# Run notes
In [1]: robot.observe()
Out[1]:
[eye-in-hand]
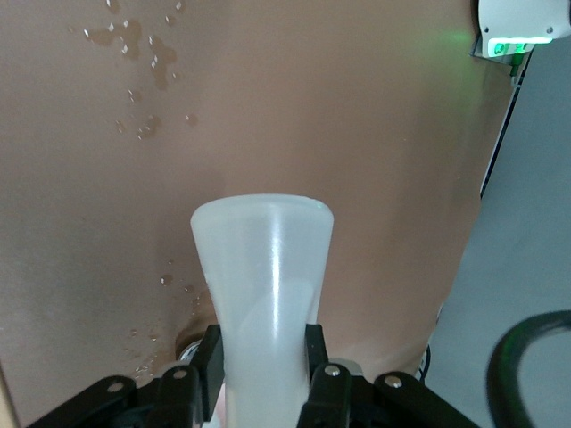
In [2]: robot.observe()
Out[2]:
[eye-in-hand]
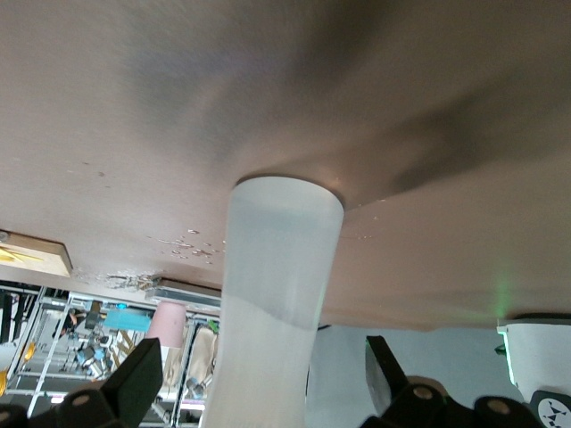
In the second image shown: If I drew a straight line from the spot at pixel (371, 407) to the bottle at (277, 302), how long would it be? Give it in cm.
186.4
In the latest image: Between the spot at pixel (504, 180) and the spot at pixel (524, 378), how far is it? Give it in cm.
45.2
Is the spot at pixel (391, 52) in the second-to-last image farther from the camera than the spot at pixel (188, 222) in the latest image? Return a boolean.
True
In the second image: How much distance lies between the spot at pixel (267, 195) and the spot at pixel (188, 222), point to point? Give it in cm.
13.2
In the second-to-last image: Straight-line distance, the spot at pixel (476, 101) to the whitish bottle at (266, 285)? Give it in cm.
60.6
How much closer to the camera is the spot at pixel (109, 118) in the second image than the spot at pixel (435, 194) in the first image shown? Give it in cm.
46.0
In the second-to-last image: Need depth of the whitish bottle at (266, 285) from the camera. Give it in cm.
13.6
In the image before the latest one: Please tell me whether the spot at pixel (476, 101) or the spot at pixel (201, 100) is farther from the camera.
spot at pixel (476, 101)
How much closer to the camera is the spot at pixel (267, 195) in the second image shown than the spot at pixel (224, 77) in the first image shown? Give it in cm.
12.0
